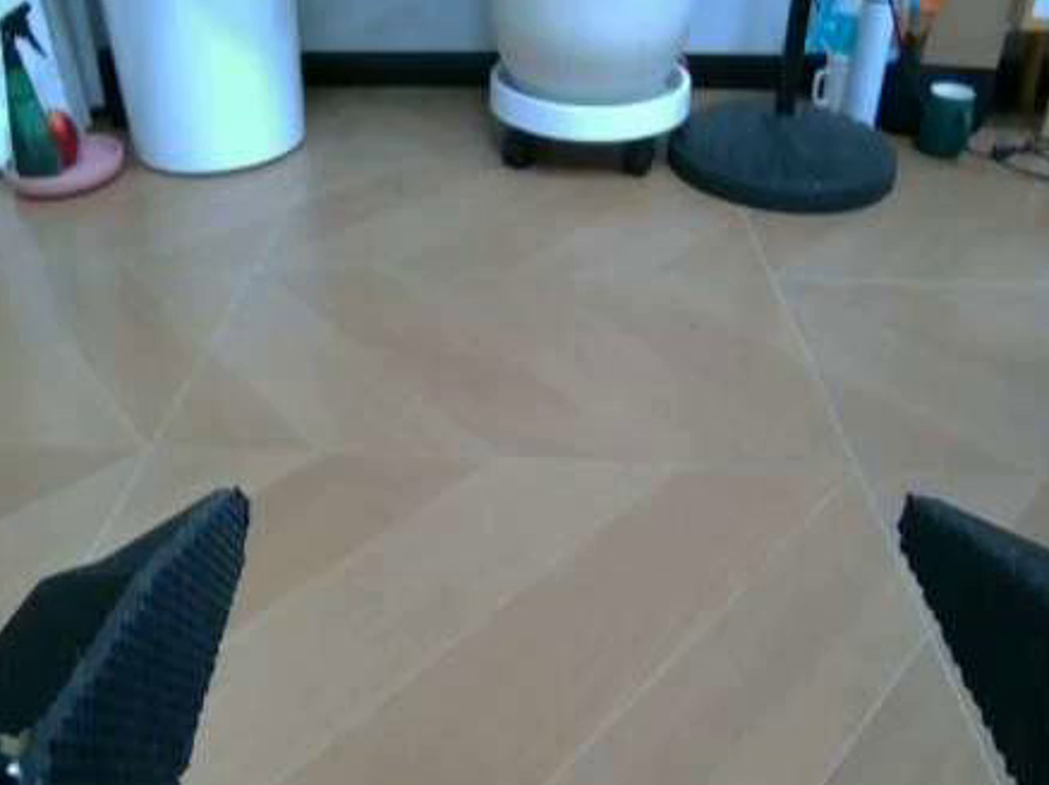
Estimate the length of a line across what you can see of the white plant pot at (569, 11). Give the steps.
Actual size ≈ 36.3 cm
Endpoints: (492, 11), (690, 11)
Size in the image = 690 − 492 = 198 px
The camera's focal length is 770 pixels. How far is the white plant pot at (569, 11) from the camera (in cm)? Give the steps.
Distance from the camera = focal length × actual size ÷ size in the image = 770 × 36.3 ÷ 198 = 141.2 cm
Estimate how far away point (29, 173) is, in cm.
142.9
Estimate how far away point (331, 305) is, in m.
1.15
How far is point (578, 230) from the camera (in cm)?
132.9
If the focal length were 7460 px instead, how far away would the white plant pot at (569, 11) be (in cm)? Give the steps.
Distance from the camera = focal length × actual size ÷ size in the image = 7460 × 36.3 ÷ 198 = 1367.7 cm
